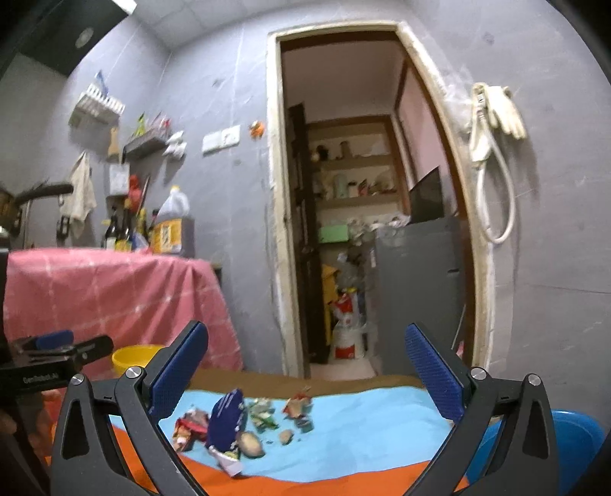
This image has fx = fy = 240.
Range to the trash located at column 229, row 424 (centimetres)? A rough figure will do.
about 22 cm
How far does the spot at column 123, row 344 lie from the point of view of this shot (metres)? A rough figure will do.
about 0.34 m
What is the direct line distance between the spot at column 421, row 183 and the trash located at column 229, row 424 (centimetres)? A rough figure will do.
about 148 cm
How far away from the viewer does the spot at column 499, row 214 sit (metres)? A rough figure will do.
about 0.60 m
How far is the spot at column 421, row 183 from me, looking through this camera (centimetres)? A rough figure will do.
about 128 cm
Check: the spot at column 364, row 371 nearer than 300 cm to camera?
yep
